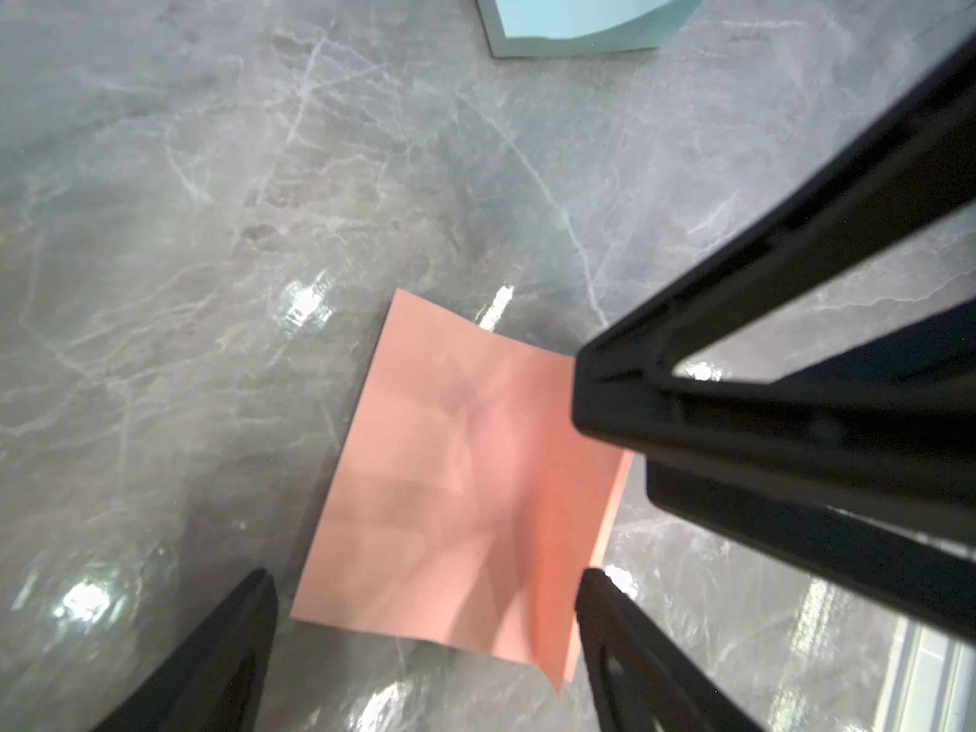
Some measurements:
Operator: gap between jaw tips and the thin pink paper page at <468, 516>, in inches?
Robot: 0.9 in
